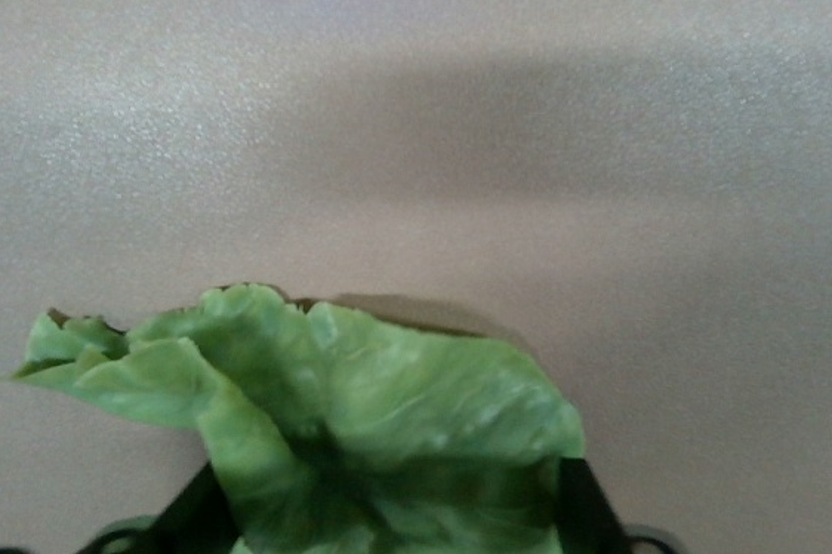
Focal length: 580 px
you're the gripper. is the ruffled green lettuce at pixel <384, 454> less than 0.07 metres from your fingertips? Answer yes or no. Yes.
